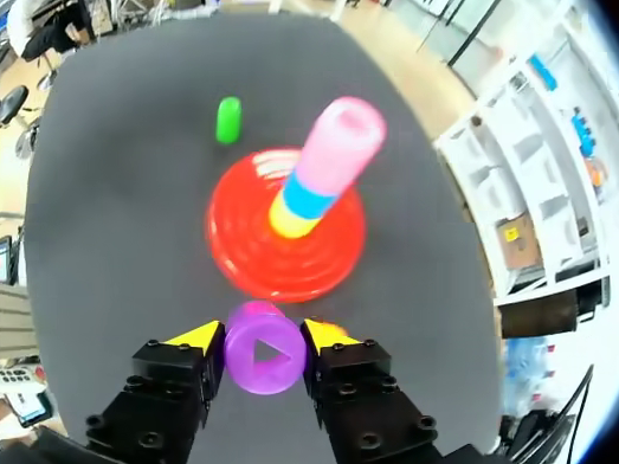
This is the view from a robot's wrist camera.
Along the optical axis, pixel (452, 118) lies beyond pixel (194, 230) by 1564 mm.
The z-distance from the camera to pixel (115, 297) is 196 mm.
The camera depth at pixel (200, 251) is 242 mm.
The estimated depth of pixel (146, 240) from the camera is 225 mm.
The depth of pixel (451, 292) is 329 mm.
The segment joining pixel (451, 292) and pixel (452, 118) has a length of 2137 mm.
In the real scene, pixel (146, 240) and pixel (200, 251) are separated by 63 mm, point to point.
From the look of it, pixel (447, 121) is 1760 mm from the camera.
